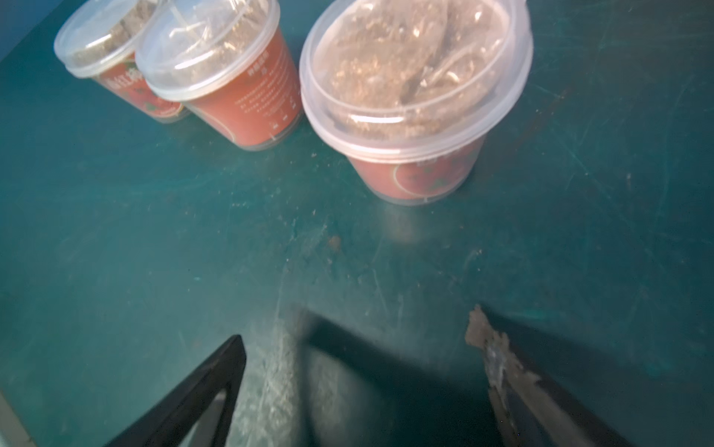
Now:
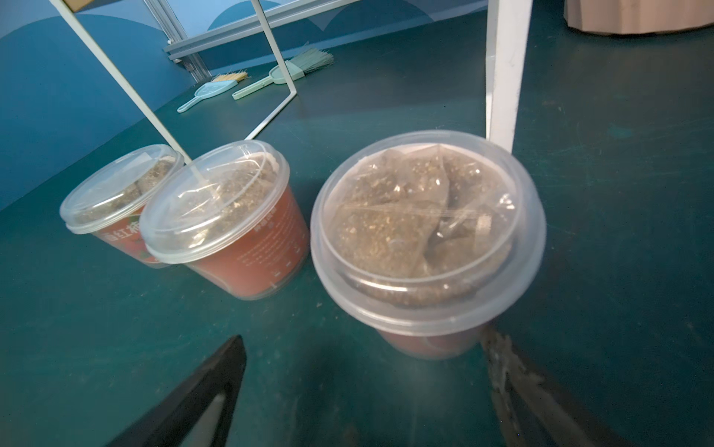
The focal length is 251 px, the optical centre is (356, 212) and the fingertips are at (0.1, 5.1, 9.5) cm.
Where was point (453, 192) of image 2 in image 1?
[449, 41]
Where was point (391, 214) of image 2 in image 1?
[380, 57]
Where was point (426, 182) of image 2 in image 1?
[424, 27]
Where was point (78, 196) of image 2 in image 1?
[68, 36]
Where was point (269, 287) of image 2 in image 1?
[269, 138]
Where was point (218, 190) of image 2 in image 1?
[207, 30]
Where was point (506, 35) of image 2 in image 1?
out of view
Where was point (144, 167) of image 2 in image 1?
[126, 6]
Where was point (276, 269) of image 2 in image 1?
[274, 120]
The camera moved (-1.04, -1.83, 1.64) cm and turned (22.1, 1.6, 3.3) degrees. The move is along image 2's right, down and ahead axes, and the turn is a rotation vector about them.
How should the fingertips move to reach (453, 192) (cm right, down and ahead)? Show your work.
Same point in image 1: (449, 41)
Lens distortion: small, but non-square pixels can throw off triangulation
Depth by eye ≈ 9.6 cm
Right of the camera = (x - centre x) · depth / focal length = (453 - 356) · 9.6 / 251 = 3.7 cm
Down from the camera = (y - centre y) · depth / focal length = (192 - 212) · 9.6 / 251 = -0.8 cm
From the fingertips = (right, down, depth) - fingertips = (3.7, -0.8, 9.6) - (0.1, 5.1, 9.5) = (3.6, -5.9, 0.1) cm
Would the fingertips close on that exact spot? no
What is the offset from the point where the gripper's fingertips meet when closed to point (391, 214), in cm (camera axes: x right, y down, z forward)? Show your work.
Same point in image 1: (380, 57)
Lens distortion: small, but non-square pixels can throw off triangulation
Depth by eye ≈ 9.5 cm
Right of the camera = (x - centre x) · depth / focal length = (391 - 356) · 9.5 / 251 = 1.3 cm
Down from the camera = (y - centre y) · depth / focal length = (214 - 212) · 9.5 / 251 = 0.1 cm
From the fingertips = (right, down, depth) - fingertips = (1.3, 0.1, 9.5) - (0.1, 5.1, 9.5) = (1.2, -5.0, 0.0) cm
Would the fingertips close on that exact spot? no
